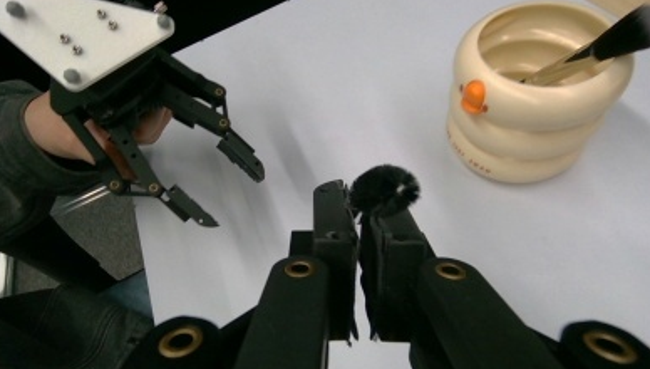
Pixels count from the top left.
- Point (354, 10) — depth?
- 17.3 inches
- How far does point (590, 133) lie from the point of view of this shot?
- 9.5 inches
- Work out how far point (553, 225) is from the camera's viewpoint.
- 10.6 inches
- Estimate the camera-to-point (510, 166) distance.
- 10.5 inches
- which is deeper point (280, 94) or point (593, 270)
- point (280, 94)
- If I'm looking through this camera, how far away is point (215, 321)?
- 11.2 inches
